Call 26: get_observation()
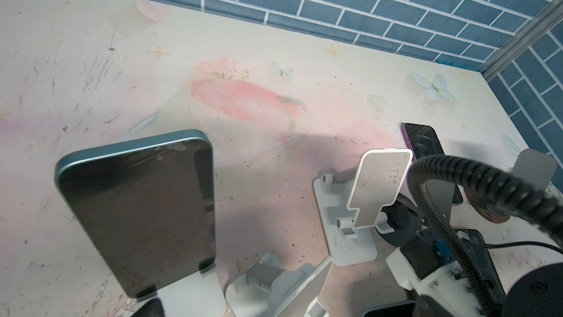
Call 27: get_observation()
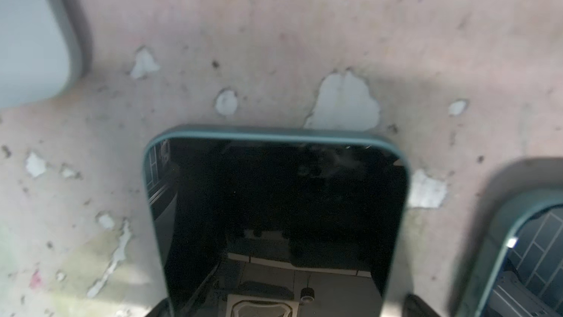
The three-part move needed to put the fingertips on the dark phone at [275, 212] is 0 centimetres left, 4 centimetres up and 0 centimetres forward.
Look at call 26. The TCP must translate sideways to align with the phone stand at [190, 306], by 9 centimetres left.
